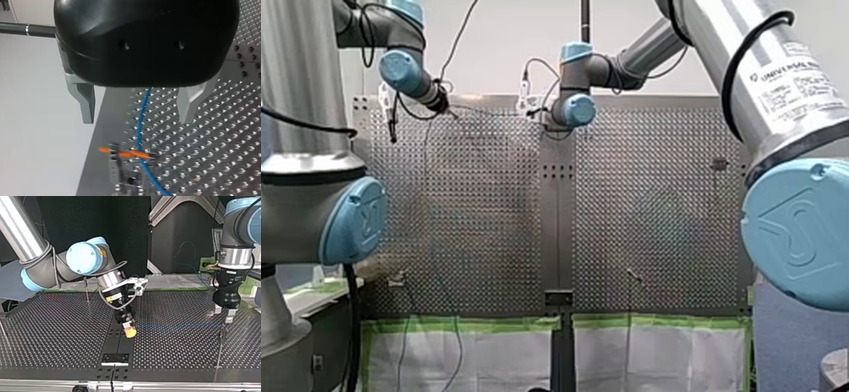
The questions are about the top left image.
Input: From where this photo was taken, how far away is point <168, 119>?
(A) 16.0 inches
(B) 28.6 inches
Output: A
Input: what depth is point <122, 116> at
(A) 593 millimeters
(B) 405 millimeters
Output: B
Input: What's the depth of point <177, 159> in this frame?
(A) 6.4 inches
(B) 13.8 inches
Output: B
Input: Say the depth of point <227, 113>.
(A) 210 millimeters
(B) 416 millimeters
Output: B
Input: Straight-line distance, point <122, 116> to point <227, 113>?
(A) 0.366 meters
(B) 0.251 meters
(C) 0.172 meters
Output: C
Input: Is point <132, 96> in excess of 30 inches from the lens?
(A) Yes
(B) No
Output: B
